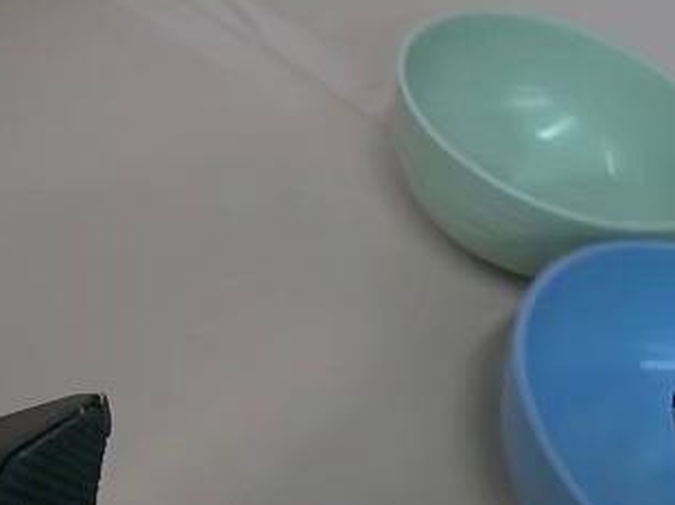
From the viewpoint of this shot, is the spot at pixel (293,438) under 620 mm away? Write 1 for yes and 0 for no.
1

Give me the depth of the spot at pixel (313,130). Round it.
37 cm

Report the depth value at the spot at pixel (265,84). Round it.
39 cm

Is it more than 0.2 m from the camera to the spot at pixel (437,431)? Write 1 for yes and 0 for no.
1

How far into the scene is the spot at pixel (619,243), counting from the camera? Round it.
27 cm

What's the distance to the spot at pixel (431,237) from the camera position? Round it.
34 cm

